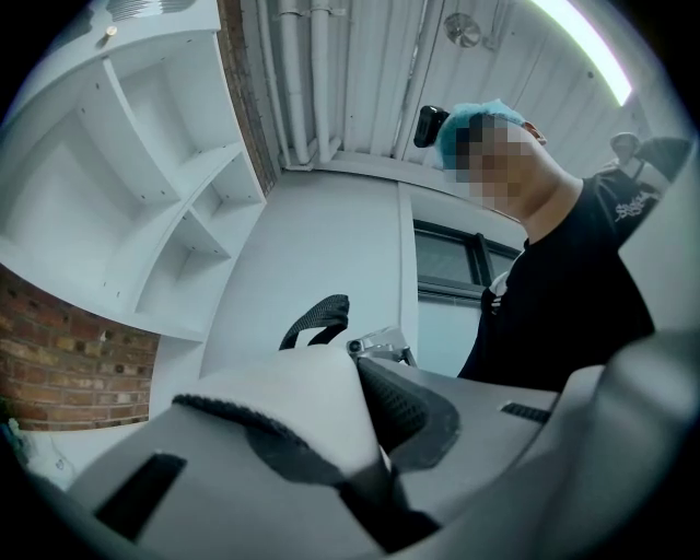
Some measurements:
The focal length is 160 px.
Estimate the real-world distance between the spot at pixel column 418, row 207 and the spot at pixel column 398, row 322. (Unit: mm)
approx. 1150 mm

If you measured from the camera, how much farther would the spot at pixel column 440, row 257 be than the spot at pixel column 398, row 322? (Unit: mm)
approx. 691 mm

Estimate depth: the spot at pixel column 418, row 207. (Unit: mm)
approx. 1424 mm

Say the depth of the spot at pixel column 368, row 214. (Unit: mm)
approx. 1132 mm

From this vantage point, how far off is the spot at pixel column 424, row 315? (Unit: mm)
approx. 1142 mm

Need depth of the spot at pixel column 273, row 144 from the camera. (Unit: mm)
approx. 1049 mm

